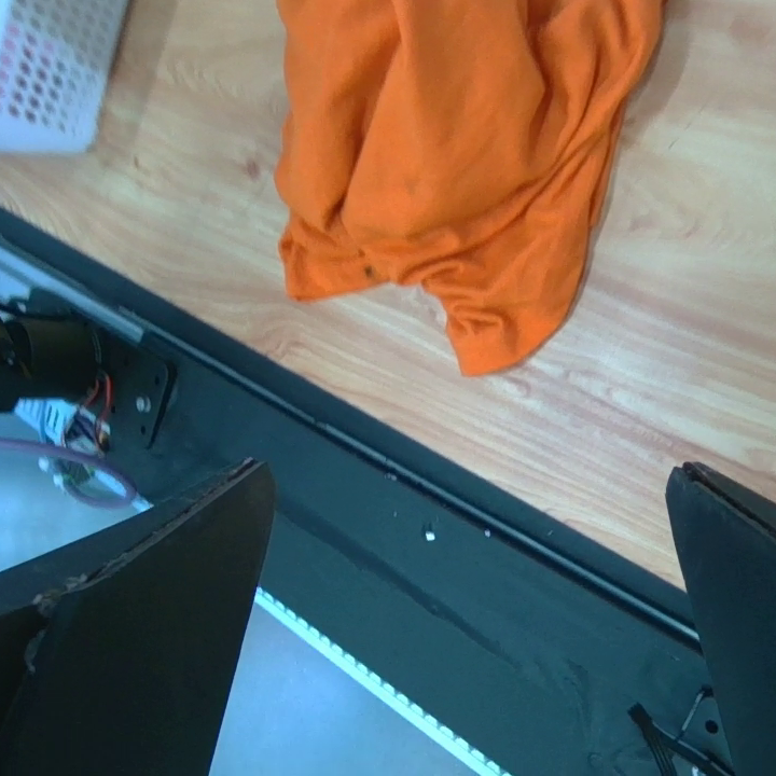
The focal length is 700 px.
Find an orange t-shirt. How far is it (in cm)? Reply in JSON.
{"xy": [456, 93], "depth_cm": 31.9}
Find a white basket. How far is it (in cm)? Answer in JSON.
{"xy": [25, 111], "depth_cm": 50.6}
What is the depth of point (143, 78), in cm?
53.8
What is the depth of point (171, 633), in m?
0.10
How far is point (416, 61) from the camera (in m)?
0.31
